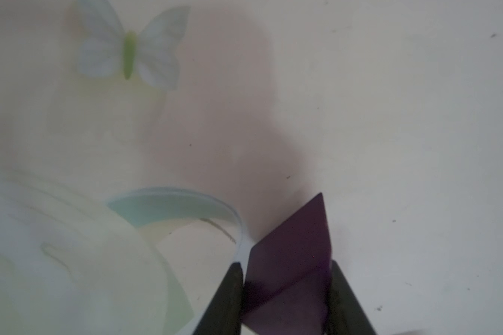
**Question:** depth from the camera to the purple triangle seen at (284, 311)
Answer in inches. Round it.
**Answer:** 3 inches

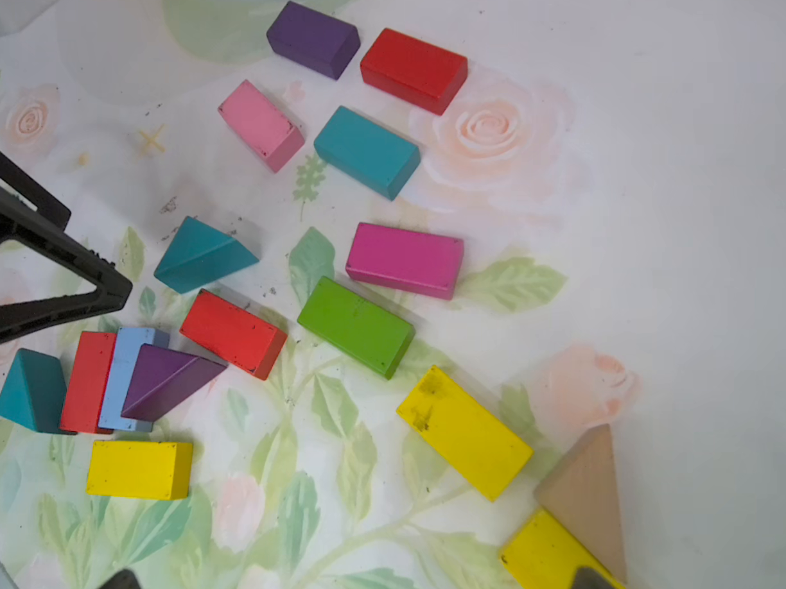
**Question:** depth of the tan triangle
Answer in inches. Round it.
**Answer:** 7 inches

